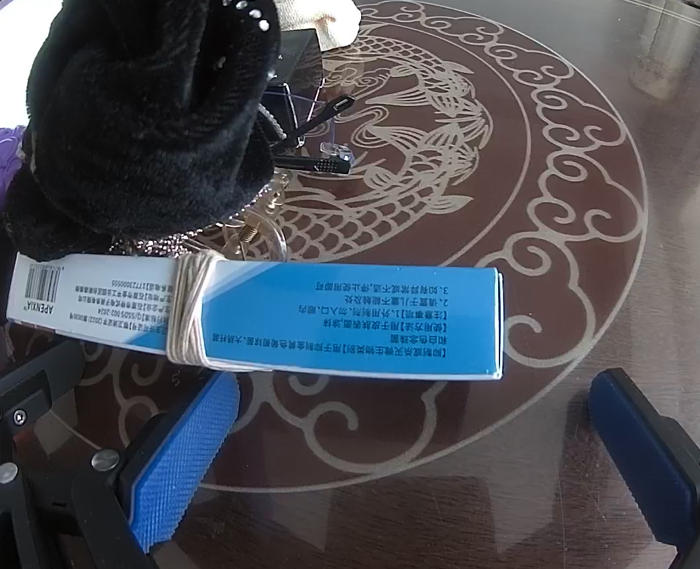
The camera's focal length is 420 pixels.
A string stretched from the spot at pixel (640, 173) to the spot at pixel (315, 61) would measure 16 cm.
Between the spot at pixel (640, 173) and the spot at pixel (422, 310), the object deeper in the scene is the spot at pixel (640, 173).
Looking through the camera, the spot at pixel (150, 437) is about 8 cm away.
